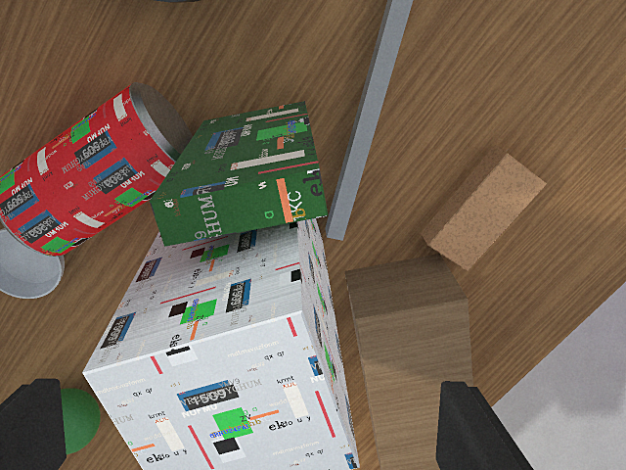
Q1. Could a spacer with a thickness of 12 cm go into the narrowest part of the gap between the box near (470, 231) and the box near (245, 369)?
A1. No.

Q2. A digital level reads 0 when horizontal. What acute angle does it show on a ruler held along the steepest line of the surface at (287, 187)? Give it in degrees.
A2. 0

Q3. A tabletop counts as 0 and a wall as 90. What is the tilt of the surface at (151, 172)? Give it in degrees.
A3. 29

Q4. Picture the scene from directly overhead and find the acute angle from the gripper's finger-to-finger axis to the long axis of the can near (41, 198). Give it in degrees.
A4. 33

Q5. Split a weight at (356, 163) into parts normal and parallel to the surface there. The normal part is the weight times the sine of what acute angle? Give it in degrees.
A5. 90

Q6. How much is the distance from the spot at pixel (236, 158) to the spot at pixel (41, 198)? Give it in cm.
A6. 14

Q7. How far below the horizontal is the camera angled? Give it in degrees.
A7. 65

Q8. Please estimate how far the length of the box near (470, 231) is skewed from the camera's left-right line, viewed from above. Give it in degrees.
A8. 55

